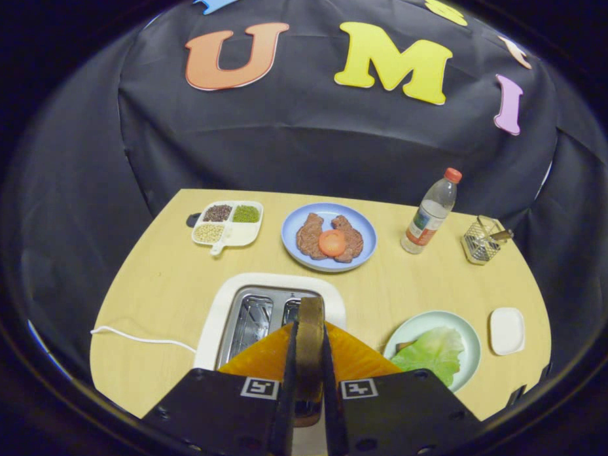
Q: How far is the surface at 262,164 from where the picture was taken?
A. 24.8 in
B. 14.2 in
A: A.
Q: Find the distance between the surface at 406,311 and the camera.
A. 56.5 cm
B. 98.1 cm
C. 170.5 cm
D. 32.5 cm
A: D.
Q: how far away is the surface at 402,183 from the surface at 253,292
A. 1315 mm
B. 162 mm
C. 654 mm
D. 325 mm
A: C.
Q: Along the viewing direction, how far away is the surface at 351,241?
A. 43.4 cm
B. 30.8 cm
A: A.
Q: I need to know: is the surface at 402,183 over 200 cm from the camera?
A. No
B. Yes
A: A.
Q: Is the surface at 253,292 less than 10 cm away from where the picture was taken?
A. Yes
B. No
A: B.
